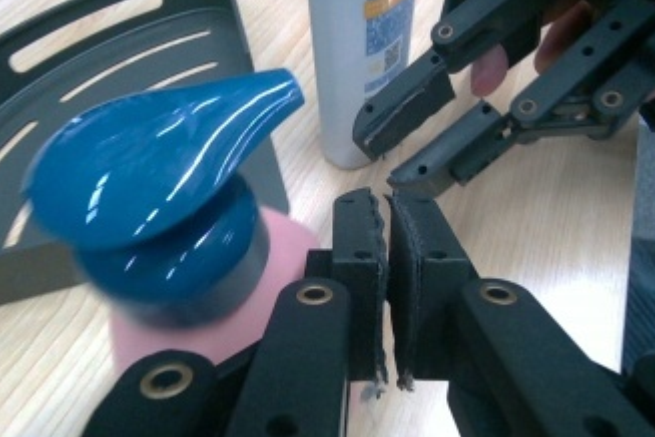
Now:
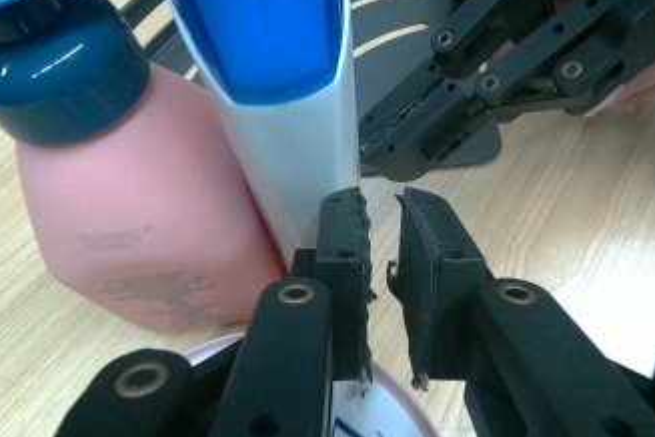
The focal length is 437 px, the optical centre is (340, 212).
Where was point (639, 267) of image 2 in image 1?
hidden
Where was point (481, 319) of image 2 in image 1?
on the gripper
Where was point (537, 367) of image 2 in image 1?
on the gripper
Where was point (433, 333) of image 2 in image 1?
on the gripper
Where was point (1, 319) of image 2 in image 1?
out of view
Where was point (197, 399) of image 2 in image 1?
on the gripper
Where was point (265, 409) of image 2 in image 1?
on the gripper
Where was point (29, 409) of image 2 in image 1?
out of view
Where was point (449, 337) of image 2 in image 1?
on the gripper
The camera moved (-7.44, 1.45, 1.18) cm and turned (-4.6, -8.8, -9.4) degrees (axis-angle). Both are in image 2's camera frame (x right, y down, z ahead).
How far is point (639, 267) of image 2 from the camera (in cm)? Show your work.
Match in image 1: hidden, so can't triangulate
Depth by eye: about 19.1 cm
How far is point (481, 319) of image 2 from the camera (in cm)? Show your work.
Match in image 1: it moves with the camera, so can't triangulate
Depth by eye: about 6.7 cm
